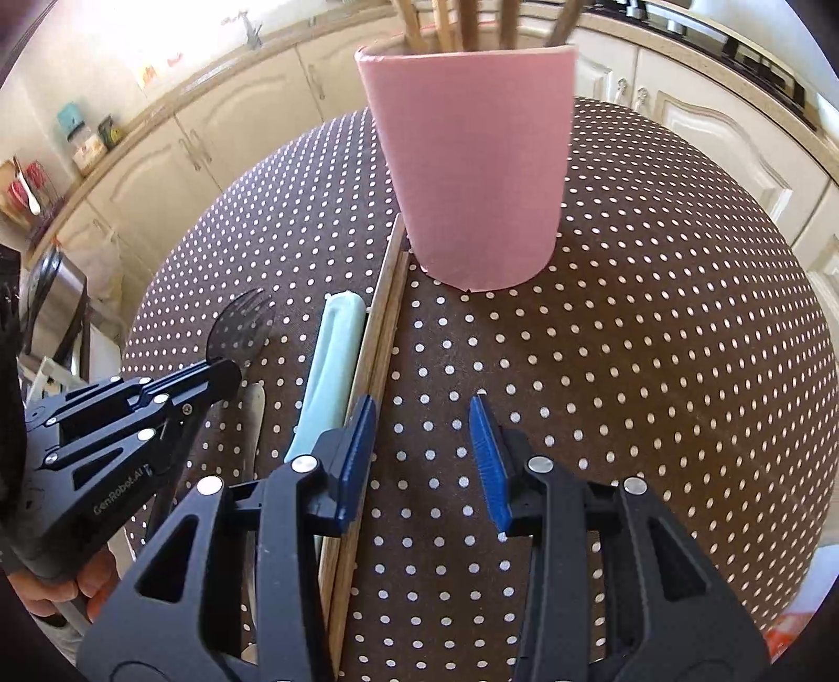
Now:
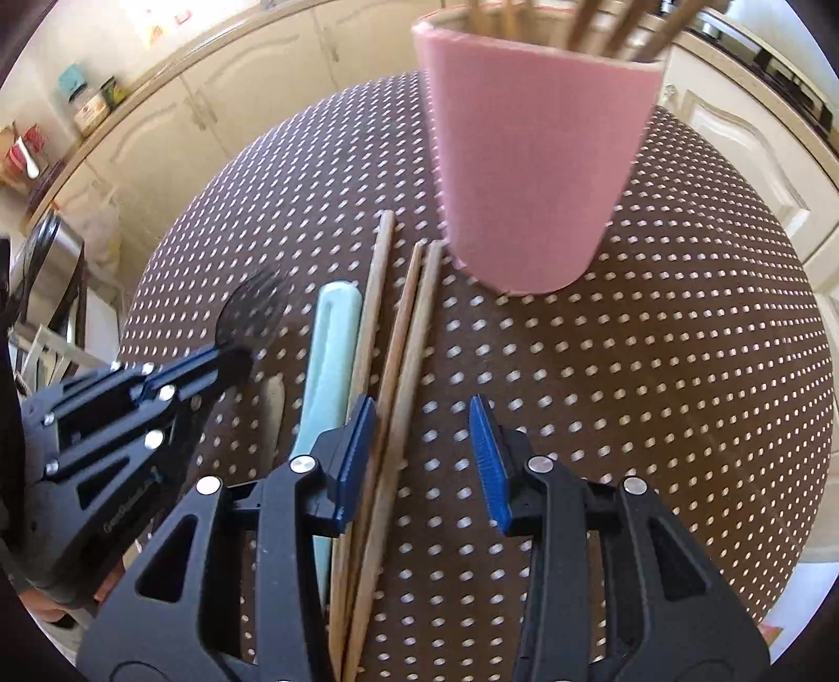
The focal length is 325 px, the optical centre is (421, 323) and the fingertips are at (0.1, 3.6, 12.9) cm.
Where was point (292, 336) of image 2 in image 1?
[273, 345]
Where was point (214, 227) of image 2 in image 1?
[205, 255]
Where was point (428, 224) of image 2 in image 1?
[395, 237]
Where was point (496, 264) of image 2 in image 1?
[453, 261]
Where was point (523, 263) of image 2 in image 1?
[477, 256]
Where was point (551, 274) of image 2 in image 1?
[509, 268]
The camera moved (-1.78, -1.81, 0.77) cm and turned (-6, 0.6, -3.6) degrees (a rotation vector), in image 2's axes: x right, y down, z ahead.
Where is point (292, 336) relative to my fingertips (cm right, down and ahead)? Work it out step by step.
Same point in image 1: (273, 345)
Lens distortion: small
With the camera's turn undone = (273, 345) rotated by (6, -0.6, 3.6) degrees = (269, 301)
Shift in y = 301 - 336 = -35 px
Pixels from centre = 301 - 323 = -22 px
Depth = (focal length * move down - pixels from centre * move ahead) / shift = (325 * (-1.81) - (-22) * 0.77) / (-35) = (-588.25 - (-16.94)) / (-35) = -571.31 / (-35) = 16.3 cm
Right of the camera ~ -6.9 cm
Down from the camera ~ 0.6 cm
Offset = (right, down, depth) - fingertips = (-6.9, 0.6, 16.3) - (0.1, 3.6, 12.9) = (-7.0, -3.0, 3.4) cm
Between the fingers? no
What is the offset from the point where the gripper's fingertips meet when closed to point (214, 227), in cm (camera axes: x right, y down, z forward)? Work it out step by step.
Same point in image 1: (205, 255)
Lens distortion: significant, but it mostly cancels in the depth
With the camera's turn undone = (205, 255) rotated by (6, -0.6, 3.6) degrees = (199, 204)
Shift in y = 204 - 227 = -23 px
Pixels from centre = 204 - 323 = -119 px
Depth = (focal length * move down - pixels from centre * move ahead) / shift = (325 * (-1.81) - (-119) * 0.77) / (-23) = (-588.25 - (-91.63)) / (-23) = -496.62 / (-23) = 21.6 cm
Right of the camera ~ -16.9 cm
Down from the camera ~ -7.8 cm
Offset = (right, down, depth) - fingertips = (-16.9, -7.8, 21.6) - (0.1, 3.6, 12.9) = (-17.0, -11.4, 8.7) cm
Between the fingers? no
